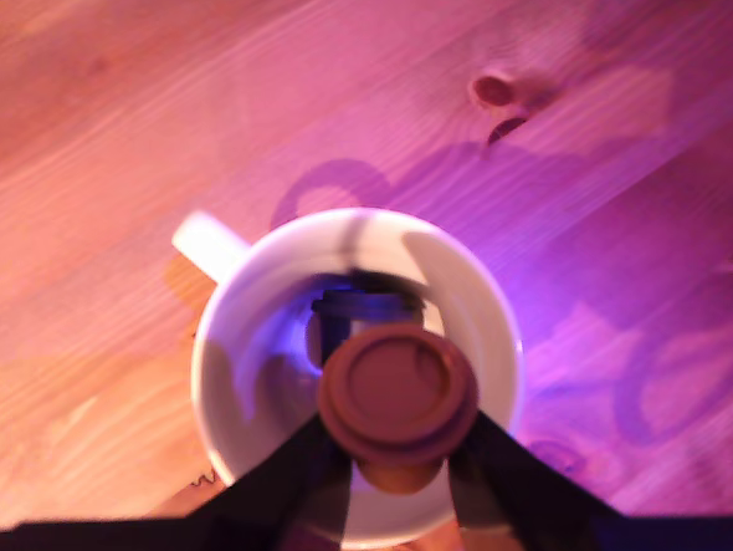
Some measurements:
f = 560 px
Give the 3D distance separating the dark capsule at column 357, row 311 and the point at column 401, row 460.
85 millimetres.
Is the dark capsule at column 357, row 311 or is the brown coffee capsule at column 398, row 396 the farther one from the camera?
The dark capsule.
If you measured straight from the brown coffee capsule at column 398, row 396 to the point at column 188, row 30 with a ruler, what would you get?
198 millimetres.
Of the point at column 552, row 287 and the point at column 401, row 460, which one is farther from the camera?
The point at column 552, row 287.
